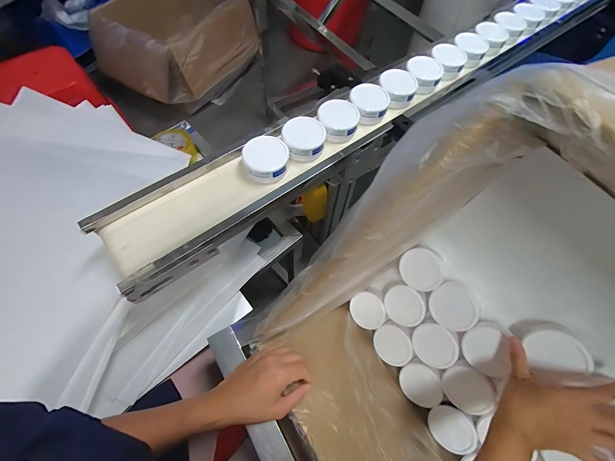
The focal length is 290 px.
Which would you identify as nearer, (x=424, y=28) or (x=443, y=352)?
(x=443, y=352)

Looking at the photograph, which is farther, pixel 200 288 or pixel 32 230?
pixel 32 230

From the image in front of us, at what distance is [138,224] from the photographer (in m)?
0.447

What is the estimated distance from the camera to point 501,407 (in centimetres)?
36.5

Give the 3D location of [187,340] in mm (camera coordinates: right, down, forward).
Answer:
(-217, 200, 527)

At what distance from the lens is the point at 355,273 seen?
0.419 m

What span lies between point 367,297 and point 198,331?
32.7cm

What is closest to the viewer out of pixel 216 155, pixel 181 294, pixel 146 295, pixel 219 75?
pixel 146 295

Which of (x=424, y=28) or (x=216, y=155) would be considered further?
(x=424, y=28)

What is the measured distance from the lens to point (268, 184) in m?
0.482

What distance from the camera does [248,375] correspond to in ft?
1.244

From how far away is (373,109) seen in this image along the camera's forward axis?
549mm

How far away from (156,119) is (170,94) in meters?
0.169

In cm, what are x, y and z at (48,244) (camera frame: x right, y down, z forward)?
(-59.2, 3.1, 66.5)

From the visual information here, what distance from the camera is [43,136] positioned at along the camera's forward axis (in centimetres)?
67.0

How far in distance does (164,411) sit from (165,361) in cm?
17.1

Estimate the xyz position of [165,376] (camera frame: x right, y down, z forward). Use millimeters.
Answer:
(-246, 253, 505)

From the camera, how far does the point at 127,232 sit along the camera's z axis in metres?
0.440

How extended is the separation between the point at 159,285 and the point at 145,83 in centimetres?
126.8

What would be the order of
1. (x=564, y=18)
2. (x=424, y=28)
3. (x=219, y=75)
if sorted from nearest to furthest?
(x=564, y=18)
(x=424, y=28)
(x=219, y=75)

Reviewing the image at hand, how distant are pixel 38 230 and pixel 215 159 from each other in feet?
1.636

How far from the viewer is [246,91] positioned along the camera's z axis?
1483 mm

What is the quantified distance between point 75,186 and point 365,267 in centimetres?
67.8
